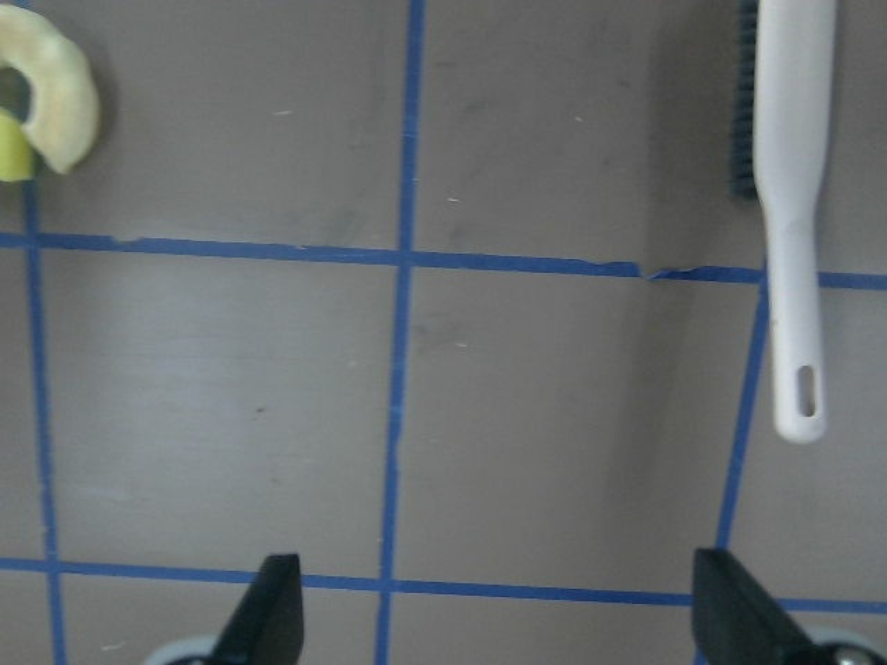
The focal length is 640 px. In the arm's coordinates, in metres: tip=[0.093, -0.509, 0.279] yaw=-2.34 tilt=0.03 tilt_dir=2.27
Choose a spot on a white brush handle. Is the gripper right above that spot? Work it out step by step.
White brush handle: pixel (796, 28)
Where the gripper would land: (468, 365)
Gap right in the picture ≈ 0.173 m
Gap up in the picture ≈ 0.187 m
Picture right, in the arm's axes = (cos(yaw), sin(yaw)) = (cos(-2.34), sin(-2.34)) = (-0.696, -0.718)
Picture up, in the arm's axes = (-sin(yaw), cos(yaw)) = (0.718, -0.696)
Move = gap right · picture right + gap up · picture up = 0.173 · (-0.696, -0.718) + 0.187 · (0.718, -0.696) = (0.014, -0.254) m
New position = tip + move = (0.093, -0.509) + (0.014, -0.254) = (0.107, -0.763) m
Distance to move = √(0.014² + (-0.254)²) = 0.254 m
Lined up (within 0.02 m)? 0.254 ≥ 0.02, so no
